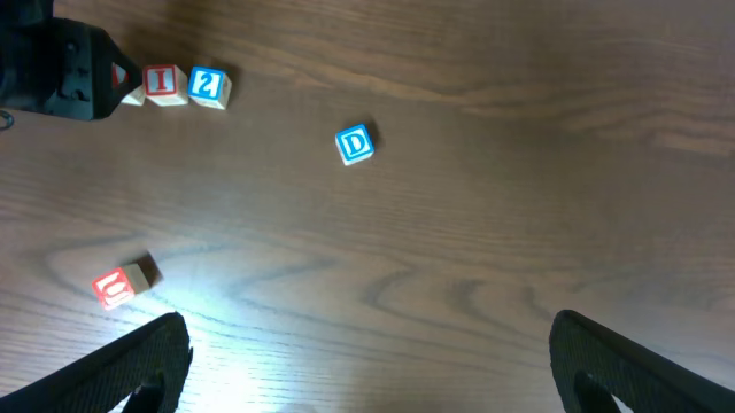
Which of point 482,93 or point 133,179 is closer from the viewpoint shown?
point 133,179

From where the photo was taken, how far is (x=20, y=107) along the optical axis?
0.810 feet

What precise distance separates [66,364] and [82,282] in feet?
0.26

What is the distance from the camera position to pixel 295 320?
1.250 feet

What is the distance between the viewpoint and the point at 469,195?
0.40m

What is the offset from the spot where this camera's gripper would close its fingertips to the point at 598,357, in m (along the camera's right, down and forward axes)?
(0.047, -0.004, -0.020)

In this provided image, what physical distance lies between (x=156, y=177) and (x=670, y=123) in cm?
57.1

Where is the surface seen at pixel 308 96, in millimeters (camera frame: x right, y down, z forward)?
(-59, -114, 392)

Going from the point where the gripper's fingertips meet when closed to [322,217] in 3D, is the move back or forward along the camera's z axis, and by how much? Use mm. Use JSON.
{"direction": "forward", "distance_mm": 293}

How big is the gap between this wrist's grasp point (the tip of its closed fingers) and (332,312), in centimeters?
30.2

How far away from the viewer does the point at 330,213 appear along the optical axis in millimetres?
389

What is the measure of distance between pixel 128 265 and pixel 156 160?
0.11 meters

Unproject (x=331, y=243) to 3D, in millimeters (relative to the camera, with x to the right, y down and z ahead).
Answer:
(-34, 40, 387)

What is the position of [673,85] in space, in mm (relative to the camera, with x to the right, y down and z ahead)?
(360, -139, 430)

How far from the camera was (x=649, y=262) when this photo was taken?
0.42 m

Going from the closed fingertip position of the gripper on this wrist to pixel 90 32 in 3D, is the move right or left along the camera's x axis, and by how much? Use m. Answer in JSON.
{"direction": "left", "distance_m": 0.183}

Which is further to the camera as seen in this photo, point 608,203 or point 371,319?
point 608,203

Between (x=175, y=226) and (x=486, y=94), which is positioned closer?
(x=175, y=226)

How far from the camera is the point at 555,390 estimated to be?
0.40 meters

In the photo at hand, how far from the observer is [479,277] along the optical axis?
399 millimetres

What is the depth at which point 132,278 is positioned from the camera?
0.35 m

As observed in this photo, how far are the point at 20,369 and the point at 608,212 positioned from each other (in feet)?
2.06

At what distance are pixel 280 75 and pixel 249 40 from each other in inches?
1.91

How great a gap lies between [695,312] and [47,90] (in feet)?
2.12

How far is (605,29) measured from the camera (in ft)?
1.40
